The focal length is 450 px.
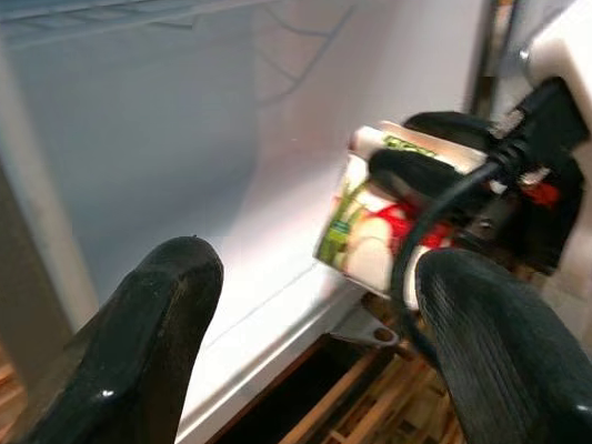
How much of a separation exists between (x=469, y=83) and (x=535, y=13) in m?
0.07

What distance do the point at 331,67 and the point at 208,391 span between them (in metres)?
0.34

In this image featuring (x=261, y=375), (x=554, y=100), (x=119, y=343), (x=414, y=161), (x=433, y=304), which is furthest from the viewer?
(x=261, y=375)

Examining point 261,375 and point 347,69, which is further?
point 347,69

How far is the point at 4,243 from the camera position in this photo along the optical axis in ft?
0.44

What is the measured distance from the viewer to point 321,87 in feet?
1.57

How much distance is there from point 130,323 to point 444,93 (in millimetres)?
393

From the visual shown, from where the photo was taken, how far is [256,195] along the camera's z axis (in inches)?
16.85

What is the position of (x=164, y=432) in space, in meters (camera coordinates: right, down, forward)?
(-0.021, 0.034, 0.071)

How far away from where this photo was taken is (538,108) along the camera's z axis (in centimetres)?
13.1

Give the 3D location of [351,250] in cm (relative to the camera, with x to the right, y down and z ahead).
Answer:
(2.6, 1.3, 21.1)

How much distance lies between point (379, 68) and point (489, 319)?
39.3 cm

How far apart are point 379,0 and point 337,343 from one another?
0.965 ft

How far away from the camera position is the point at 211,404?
0.849ft

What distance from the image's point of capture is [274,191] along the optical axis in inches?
17.06

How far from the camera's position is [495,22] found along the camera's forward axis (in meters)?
0.35

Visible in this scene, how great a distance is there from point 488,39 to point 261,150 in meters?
0.24

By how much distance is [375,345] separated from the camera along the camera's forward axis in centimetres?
33.8

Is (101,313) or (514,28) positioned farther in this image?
(514,28)

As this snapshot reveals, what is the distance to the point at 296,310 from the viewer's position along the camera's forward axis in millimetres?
312

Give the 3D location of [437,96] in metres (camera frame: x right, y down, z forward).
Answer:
(0.126, -0.113, 0.408)

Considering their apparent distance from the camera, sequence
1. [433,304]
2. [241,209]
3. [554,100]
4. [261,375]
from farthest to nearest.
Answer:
[241,209]
[261,375]
[554,100]
[433,304]

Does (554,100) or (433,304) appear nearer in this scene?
(433,304)
